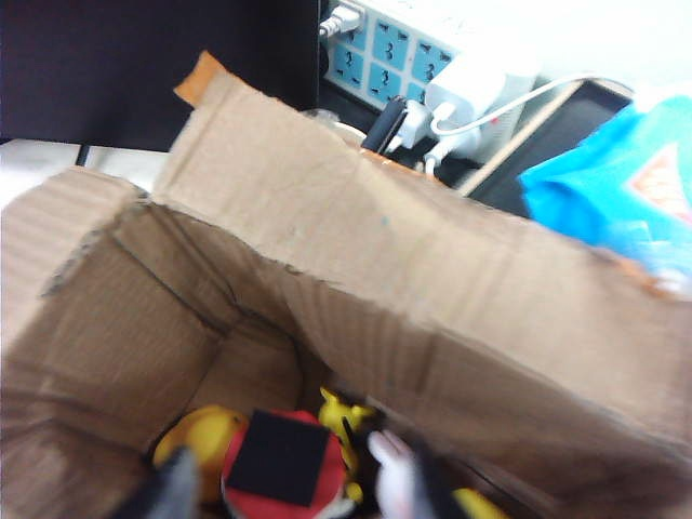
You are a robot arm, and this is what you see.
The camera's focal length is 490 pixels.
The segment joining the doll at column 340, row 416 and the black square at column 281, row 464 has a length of 2.1 inches.
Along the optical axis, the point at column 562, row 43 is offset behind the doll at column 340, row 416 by 4.8 inches.
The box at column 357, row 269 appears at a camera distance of 6.5 inches.
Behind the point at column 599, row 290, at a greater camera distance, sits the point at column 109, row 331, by 1.4 inches.
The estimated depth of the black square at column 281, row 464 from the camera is 7.7 inches.
